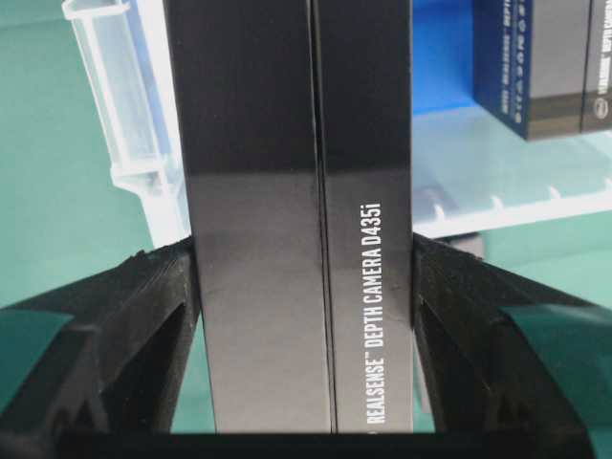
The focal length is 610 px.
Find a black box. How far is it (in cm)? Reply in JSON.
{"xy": [292, 86], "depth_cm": 13.8}
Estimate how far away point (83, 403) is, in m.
0.094
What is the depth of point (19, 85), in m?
0.410
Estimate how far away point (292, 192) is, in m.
0.145
